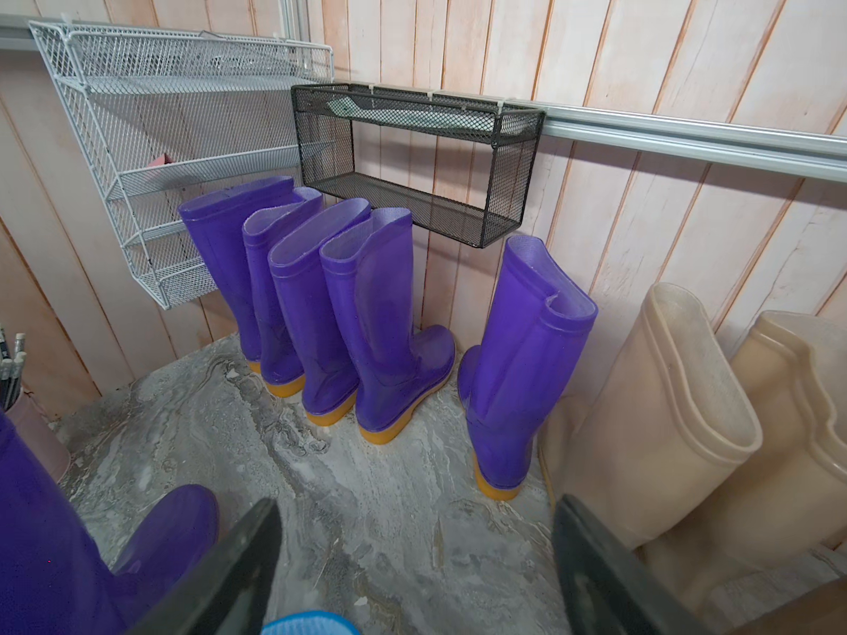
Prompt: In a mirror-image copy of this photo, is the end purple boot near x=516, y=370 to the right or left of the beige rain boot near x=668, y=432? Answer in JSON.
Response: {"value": "right"}

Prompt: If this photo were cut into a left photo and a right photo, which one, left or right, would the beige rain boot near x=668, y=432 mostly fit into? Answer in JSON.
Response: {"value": "right"}

